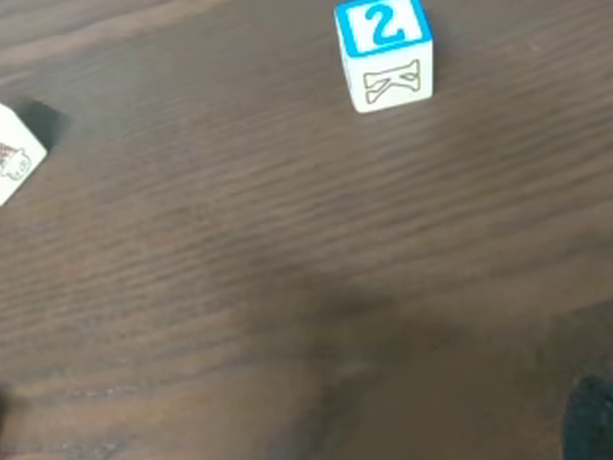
Need depth of the spot at pixel (545, 219) from the camera. (Unit: cm)
21.1
Determine the distance from the spot at pixel (545, 219) to the spot at pixel (456, 48). (Unit: cm)
8.0
Quick one: depth of the spot at pixel (382, 115)? (Unit: cm)
24.1
What's the distance to the spot at pixel (468, 411) from the camera position? (Unit: cm)
18.6
